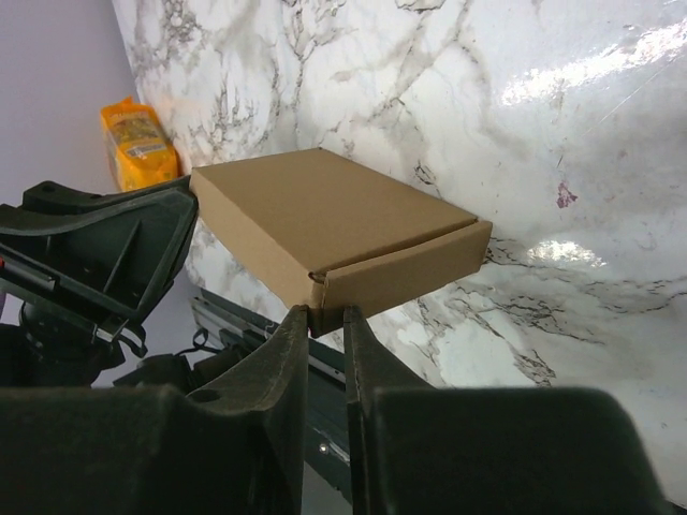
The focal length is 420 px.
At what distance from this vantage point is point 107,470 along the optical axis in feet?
0.100

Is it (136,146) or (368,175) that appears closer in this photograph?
(368,175)

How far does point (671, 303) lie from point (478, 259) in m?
0.069

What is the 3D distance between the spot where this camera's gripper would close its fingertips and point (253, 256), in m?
0.046

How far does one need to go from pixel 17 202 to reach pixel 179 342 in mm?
342

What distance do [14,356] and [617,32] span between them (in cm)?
36.5

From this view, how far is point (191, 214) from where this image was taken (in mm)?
224

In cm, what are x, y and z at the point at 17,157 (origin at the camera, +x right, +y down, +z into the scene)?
(-49.7, -15.5, 62.9)

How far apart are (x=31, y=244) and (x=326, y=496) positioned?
1.158 ft

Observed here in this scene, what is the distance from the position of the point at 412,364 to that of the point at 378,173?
0.370ft

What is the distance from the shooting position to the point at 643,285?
132 mm

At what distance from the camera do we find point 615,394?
0.149 m

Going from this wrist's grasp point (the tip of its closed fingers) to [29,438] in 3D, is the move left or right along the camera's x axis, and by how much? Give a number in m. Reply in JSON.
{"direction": "left", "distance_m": 0.018}

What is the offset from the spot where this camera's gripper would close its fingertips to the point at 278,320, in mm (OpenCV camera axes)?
(-62, 41, 273)

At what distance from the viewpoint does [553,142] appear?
14.3 cm

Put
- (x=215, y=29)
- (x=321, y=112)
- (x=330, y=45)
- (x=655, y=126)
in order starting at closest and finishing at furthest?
(x=655, y=126) → (x=330, y=45) → (x=321, y=112) → (x=215, y=29)

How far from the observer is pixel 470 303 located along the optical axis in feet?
0.643

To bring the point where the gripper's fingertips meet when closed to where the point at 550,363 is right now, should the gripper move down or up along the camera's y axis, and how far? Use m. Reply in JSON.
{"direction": "down", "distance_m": 0.022}

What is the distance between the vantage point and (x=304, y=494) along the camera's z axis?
474 mm

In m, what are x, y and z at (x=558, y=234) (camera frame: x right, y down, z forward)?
(0.076, -0.009, 0.151)

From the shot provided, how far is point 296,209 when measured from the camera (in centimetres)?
17.9

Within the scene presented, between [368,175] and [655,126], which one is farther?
[368,175]

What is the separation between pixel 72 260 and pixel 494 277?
8.94 inches

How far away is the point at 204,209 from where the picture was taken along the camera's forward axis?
0.714 feet

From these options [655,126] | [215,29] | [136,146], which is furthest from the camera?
[136,146]

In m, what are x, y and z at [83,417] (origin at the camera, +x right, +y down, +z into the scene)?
(-0.021, 0.013, 0.033)

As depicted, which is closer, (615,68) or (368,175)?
(615,68)
